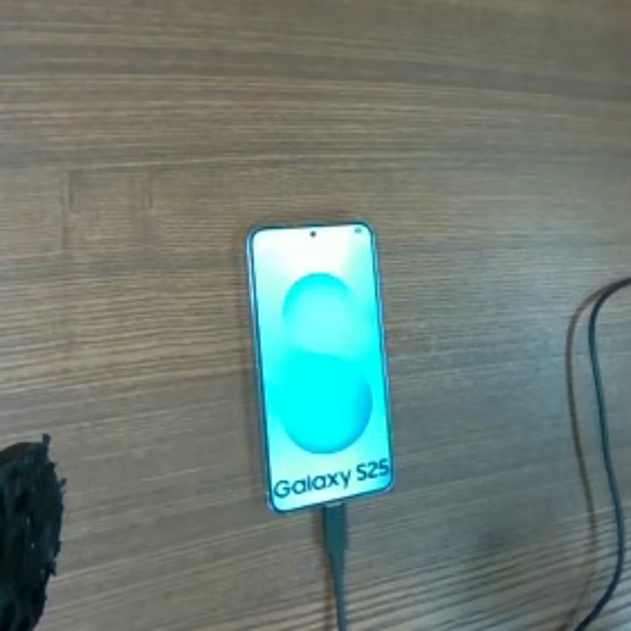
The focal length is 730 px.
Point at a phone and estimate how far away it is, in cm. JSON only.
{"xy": [317, 335], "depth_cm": 38.3}
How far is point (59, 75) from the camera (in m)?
0.35
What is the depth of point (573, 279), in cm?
47.6
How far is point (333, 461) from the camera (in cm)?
38.0
